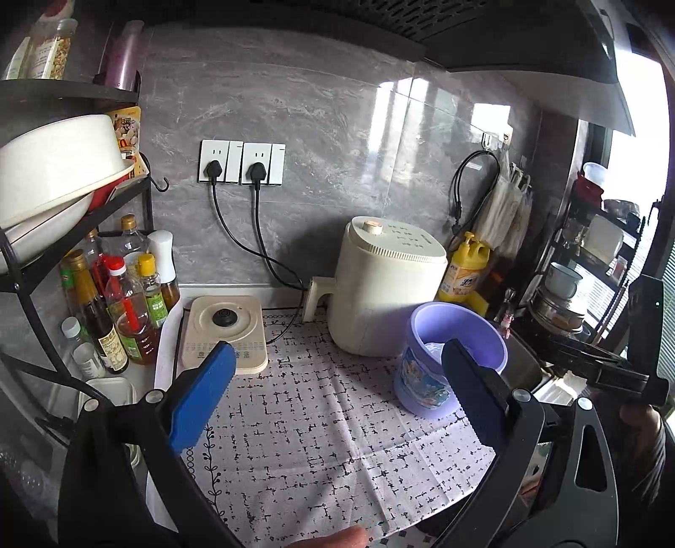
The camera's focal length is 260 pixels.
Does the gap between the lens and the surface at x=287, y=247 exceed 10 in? yep
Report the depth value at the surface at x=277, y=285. Maybe 64.7 cm.
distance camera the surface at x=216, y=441 31.4 cm or so.
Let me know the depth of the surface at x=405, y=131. 54.3 cm.
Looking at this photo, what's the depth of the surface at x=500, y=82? Roughly 51.7 cm.
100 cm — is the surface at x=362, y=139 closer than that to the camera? yep
